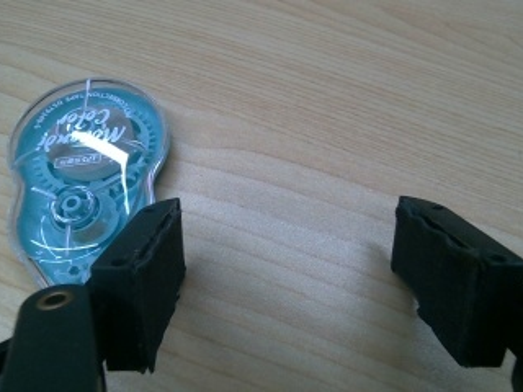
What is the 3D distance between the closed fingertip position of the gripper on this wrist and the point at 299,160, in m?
0.028

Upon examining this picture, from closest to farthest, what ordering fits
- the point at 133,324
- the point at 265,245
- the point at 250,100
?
1. the point at 133,324
2. the point at 265,245
3. the point at 250,100

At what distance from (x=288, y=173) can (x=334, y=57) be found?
2.59 inches

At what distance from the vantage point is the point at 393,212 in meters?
0.120

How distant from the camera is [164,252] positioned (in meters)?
0.075

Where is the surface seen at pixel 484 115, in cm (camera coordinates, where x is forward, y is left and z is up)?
(14.3, -9.0, 3.3)

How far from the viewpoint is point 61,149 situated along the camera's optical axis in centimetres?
11.2

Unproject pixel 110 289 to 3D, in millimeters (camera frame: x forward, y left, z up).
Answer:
(61, 26, -16)

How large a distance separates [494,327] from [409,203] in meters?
0.033

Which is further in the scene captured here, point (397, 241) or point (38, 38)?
point (38, 38)

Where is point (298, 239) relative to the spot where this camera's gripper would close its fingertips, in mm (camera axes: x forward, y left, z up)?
(2, -4, -5)

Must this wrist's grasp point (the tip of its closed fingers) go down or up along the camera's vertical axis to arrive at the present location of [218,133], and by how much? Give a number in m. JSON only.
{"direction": "up", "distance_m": 0.033}

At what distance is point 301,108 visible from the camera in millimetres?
142

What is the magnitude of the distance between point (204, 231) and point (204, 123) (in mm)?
46

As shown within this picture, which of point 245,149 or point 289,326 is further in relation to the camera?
point 245,149

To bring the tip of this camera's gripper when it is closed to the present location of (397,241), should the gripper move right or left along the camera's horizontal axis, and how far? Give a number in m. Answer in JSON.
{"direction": "right", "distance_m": 0.028}

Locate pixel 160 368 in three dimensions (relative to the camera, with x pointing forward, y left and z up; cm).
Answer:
(9.5, 2.7, -4.7)

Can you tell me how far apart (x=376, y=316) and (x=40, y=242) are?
99 millimetres

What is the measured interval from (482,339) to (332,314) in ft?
0.137

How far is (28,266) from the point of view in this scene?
0.097m

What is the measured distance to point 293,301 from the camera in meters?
0.105

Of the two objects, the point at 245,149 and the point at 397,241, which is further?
the point at 245,149

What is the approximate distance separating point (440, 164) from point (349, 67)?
2.27 inches

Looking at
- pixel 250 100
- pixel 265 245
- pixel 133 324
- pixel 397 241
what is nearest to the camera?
pixel 133 324

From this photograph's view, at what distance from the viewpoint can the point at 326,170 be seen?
0.128 meters

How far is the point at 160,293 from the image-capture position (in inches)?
2.86

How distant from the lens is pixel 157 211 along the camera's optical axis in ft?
0.274
